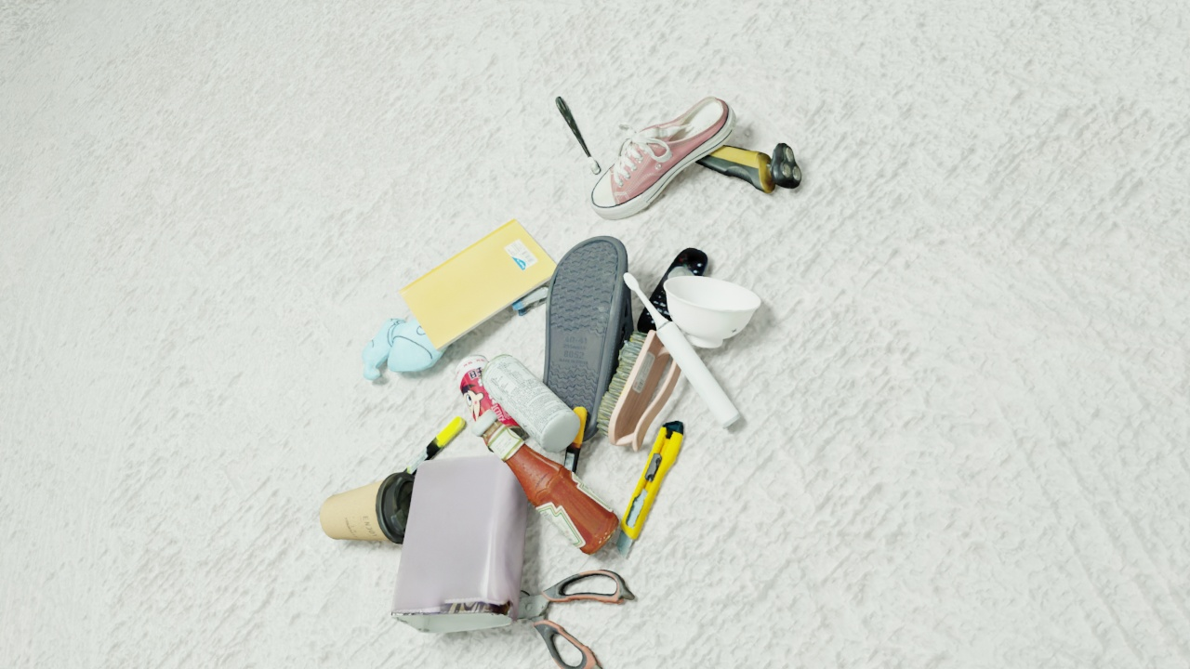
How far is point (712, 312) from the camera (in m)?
1.010
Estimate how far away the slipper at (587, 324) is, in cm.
110.5
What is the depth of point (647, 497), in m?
1.008
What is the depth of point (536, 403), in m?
1.033
